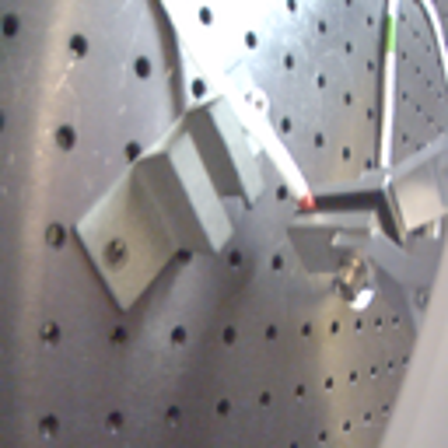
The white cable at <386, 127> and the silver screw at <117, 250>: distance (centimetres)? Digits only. 17.8
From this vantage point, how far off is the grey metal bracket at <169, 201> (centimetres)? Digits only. 11.8
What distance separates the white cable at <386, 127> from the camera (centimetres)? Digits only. 22.0
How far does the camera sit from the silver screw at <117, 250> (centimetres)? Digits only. 13.0
